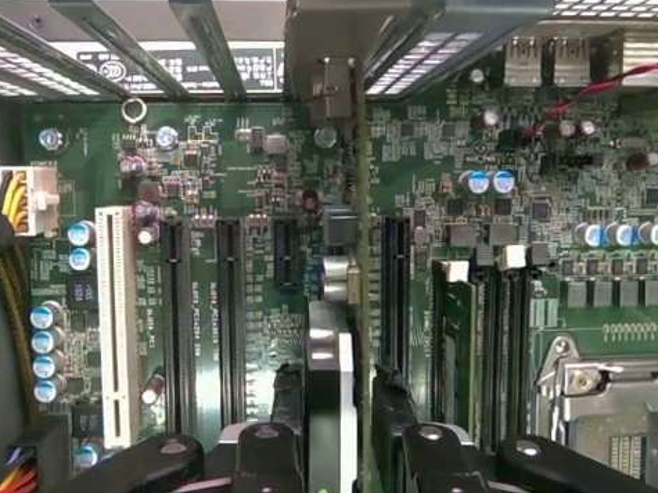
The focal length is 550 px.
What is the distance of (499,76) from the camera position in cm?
19.3

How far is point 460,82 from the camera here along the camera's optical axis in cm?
20.0

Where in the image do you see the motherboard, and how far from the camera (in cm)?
(216,180), 20.0 cm

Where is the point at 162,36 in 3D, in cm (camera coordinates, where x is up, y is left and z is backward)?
(4.6, 3.6, -11.5)

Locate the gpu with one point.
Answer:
(335, 353)

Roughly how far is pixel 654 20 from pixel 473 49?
8.9 cm

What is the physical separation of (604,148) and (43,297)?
21.9 centimetres

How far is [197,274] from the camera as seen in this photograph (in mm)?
203

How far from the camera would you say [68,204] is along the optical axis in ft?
0.641

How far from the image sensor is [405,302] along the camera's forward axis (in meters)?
0.207

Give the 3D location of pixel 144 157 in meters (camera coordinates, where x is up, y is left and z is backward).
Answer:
(0.033, 0.068, -0.197)

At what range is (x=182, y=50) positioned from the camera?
5.08 inches

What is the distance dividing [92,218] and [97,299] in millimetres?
30

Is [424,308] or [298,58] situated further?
[424,308]

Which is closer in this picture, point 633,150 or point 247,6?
point 247,6

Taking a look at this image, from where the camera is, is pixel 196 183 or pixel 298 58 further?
pixel 196 183

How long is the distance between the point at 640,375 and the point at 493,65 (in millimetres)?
135

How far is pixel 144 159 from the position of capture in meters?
0.197

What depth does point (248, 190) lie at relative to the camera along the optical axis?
0.201 m
